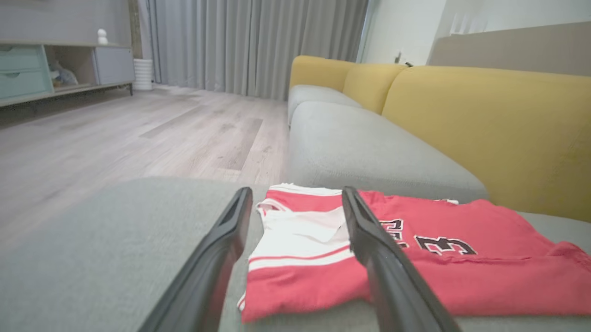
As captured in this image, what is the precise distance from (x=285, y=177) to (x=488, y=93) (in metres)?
0.911

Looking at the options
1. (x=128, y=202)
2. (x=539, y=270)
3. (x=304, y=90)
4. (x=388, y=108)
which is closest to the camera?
(x=539, y=270)

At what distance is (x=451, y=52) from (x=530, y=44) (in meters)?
0.530

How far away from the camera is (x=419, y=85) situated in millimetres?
1158

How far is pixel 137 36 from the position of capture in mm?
2483

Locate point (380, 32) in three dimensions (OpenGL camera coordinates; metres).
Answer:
(0.965, 1.621, -2.497)

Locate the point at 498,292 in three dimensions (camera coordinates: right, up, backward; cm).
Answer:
(20.4, -11.7, -21.4)

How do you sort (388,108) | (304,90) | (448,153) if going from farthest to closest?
(304,90)
(388,108)
(448,153)

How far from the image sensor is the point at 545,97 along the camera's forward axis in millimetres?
574

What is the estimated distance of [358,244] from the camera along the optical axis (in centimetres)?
8.3

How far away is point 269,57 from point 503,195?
3.284 m

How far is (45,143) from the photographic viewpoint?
3.875 feet

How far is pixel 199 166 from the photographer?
3.917 feet

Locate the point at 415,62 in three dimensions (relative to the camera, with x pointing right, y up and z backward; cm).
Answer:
(94.2, 88.7, -172.9)

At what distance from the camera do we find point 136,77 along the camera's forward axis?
2544 mm

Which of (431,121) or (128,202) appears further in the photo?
(431,121)

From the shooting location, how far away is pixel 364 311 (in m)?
0.197

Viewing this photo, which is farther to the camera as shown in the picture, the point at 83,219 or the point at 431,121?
the point at 431,121

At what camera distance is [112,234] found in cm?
25.0

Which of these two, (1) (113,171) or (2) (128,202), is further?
(1) (113,171)

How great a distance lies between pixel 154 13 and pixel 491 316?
13.623ft

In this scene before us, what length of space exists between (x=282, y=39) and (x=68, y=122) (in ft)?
8.711

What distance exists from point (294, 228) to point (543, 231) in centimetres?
44.9
